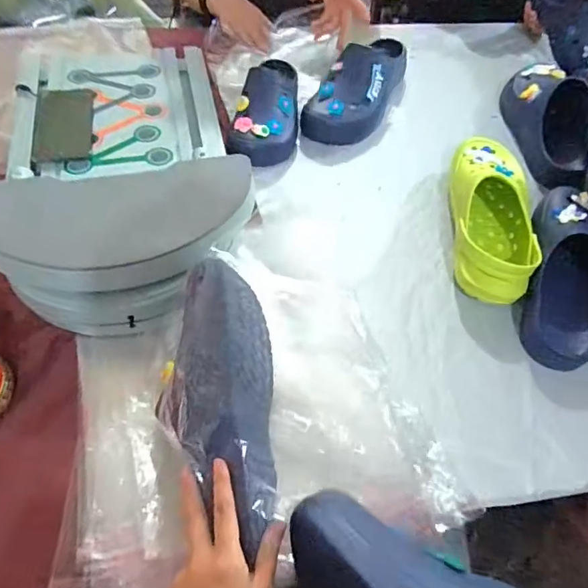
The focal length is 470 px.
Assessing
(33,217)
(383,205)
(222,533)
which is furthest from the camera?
(383,205)

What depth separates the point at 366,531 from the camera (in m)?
0.382

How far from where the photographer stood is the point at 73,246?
53.7cm

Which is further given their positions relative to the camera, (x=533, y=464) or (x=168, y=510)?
(x=533, y=464)

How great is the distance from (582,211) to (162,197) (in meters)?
0.548

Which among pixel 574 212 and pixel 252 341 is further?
pixel 574 212

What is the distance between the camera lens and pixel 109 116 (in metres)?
0.699

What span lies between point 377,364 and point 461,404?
106 mm

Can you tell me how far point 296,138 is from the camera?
774 millimetres

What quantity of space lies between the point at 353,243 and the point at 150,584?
1.552ft

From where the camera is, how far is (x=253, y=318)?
0.523 m

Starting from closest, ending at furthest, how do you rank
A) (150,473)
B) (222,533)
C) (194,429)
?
(222,533) < (194,429) < (150,473)

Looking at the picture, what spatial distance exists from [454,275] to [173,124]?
0.459m

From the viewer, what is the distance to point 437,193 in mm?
724

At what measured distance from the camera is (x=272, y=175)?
72.5cm

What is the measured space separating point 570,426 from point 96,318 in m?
0.556

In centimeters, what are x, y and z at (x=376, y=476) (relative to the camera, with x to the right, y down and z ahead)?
(8.4, 18.6, 47.8)

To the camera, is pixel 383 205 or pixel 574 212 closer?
pixel 574 212

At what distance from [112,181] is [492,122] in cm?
63.8

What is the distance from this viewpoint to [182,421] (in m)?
0.428

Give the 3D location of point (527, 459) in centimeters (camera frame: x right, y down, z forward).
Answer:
(25.9, 18.4, 51.6)

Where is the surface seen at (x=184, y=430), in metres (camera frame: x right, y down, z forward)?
(-0.098, 0.122, 0.425)

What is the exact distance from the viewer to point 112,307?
53.8cm
